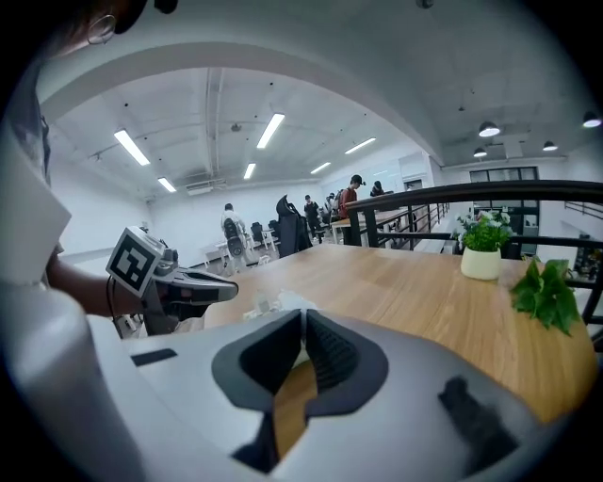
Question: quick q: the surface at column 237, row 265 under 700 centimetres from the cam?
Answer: yes

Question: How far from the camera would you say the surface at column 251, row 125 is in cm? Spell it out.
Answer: two hundred ninety-eight centimetres

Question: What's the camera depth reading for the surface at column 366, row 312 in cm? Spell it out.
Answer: thirty centimetres

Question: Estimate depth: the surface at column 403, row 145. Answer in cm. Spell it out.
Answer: three hundred sixty-eight centimetres

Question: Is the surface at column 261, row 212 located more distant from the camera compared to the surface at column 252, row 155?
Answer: yes

